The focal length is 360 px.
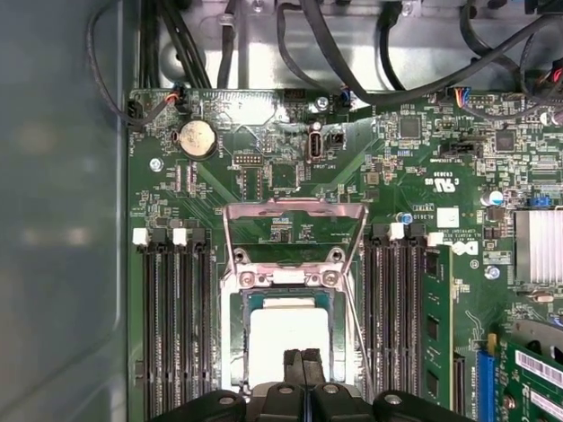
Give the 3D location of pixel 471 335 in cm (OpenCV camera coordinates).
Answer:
(11.3, 7.4, 20.9)

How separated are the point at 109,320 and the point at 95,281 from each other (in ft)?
0.09

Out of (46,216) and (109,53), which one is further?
(109,53)

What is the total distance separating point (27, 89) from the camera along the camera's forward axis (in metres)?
0.12

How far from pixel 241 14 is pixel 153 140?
0.10 m

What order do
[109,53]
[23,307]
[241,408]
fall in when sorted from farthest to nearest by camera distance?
[109,53] > [23,307] > [241,408]

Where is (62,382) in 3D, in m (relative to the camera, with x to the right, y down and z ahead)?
(-0.088, 0.069, 0.140)

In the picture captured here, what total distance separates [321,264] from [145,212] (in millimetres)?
105

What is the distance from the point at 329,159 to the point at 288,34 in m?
0.09

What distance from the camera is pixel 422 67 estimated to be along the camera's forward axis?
0.742 ft

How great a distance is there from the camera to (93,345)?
6.54 inches

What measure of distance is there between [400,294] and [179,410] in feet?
0.48

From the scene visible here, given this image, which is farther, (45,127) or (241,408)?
(45,127)

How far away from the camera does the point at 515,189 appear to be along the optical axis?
212 mm

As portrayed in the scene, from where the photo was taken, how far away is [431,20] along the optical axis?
22.8cm

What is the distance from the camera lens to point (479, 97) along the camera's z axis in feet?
0.70

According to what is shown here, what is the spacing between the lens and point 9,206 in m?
0.11

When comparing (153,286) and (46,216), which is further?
(153,286)

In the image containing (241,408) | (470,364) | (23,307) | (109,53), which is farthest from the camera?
(470,364)

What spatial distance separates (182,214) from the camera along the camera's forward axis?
20.3cm

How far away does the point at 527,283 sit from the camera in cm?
21.0

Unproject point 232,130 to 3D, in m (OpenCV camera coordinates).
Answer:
(-0.028, -0.046, 0.206)

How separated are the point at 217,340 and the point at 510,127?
21.4 cm
